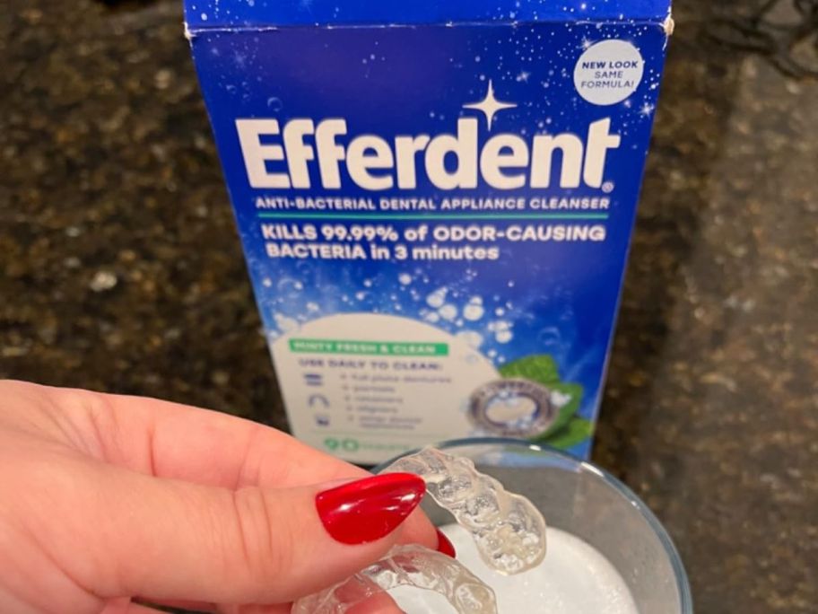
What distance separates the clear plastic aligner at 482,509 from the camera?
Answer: approx. 26.6 centimetres
